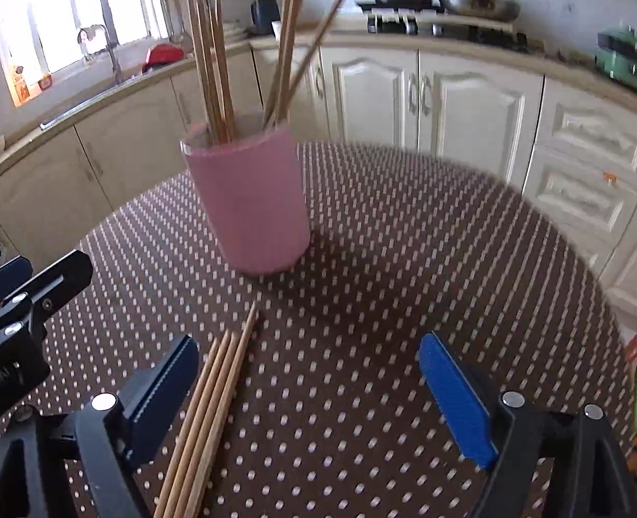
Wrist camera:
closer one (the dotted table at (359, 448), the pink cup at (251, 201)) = The dotted table
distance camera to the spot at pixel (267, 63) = 48.2in
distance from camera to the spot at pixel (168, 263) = 10.7in
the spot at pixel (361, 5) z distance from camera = 36.5in
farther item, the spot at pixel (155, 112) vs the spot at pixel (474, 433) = The spot at pixel (155, 112)
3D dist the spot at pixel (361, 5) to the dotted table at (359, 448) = 52.6in
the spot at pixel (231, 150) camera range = 7.0in
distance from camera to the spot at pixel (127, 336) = 8.5in
